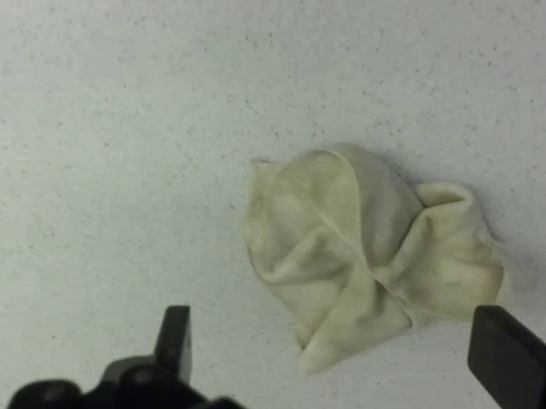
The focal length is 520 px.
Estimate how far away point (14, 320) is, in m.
0.428
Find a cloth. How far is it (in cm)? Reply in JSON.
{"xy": [378, 259], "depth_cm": 33.1}
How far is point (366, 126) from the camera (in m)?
0.351
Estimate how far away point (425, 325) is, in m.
0.410
